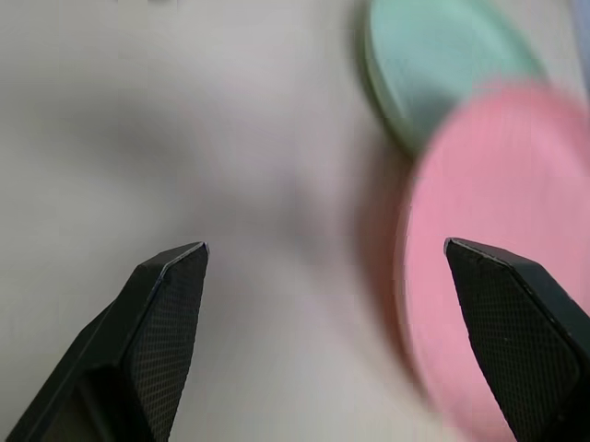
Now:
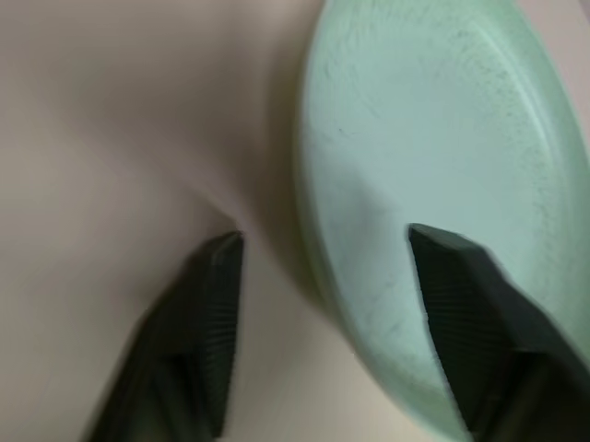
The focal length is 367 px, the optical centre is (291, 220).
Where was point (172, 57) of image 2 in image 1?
[286, 82]
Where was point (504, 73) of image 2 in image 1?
[448, 31]
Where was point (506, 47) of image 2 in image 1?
[444, 15]
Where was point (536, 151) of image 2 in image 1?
[484, 72]
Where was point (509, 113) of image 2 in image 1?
[459, 55]
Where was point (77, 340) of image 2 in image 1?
[302, 208]
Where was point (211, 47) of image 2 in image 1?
[299, 72]
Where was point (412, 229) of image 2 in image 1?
on the gripper
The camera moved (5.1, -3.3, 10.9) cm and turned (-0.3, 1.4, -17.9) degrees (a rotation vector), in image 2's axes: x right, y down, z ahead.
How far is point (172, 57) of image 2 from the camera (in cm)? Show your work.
Match in image 1: (286, 82)
Lens distortion: small
Without the rotation = (286, 82) rotated by (0.3, -1.4, 17.9) degrees = (320, 84)
Disparity in x = 320 - 172 = 148 px
Pixels from centre = 320 - 291 = 29 px
Depth = (focal length × move right - pixels from centre × move ahead) / disparity = (367 × 5.1 - 29 × 10.9) / 148 = (1871.7 - 316.1) / 148 = 1555.6 / 148 = 10.5 cm
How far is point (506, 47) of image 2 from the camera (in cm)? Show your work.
Match in image 1: (444, 15)
Lens distortion: small
Without the rotation = (444, 15) rotated by (0.3, -1.4, 17.9) degrees = (489, 70)
Disparity in y = 70 - 47 = 23 px
Pixels from centre = 70 - 220 = -150 px
Depth = (focal length × move down - pixels from centre × move ahead) / disparity = (367 × (-3.3) - (-150) × 10.9) / 23 = (-1211.1 - (-1635)) / 23 = 423.9 / 23 = 18.4 cm
